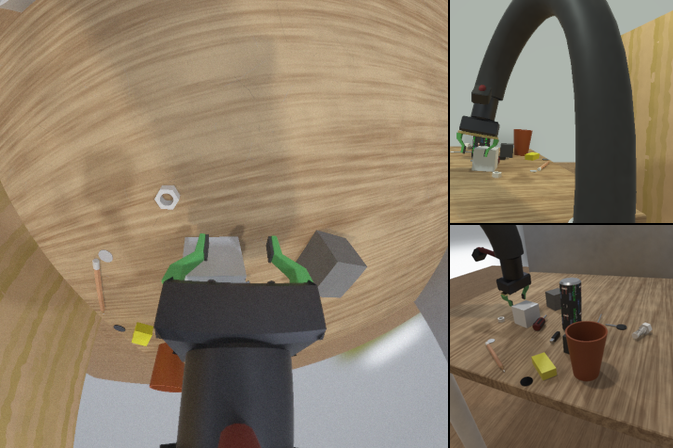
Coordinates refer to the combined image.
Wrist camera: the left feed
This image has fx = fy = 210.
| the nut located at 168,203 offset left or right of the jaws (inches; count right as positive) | -2.5 |
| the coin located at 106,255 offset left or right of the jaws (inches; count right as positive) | -6.0 |
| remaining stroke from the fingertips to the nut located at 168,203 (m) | 0.036 |
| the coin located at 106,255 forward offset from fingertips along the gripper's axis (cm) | 1.7 |
